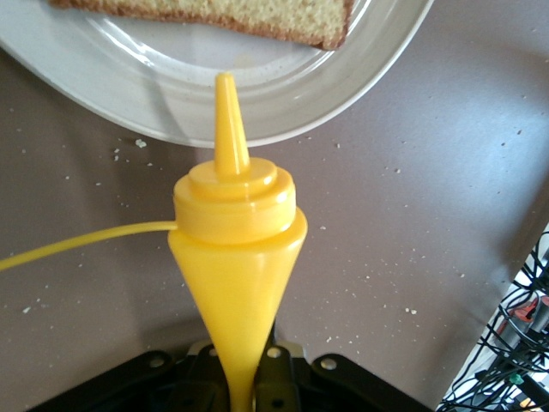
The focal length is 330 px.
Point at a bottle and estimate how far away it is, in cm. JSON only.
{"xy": [237, 239], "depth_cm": 9.9}
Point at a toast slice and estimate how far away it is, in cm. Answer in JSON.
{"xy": [317, 23], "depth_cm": 14.5}
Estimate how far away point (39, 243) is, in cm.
16.6
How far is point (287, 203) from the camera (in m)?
0.105
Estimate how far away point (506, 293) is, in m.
0.524
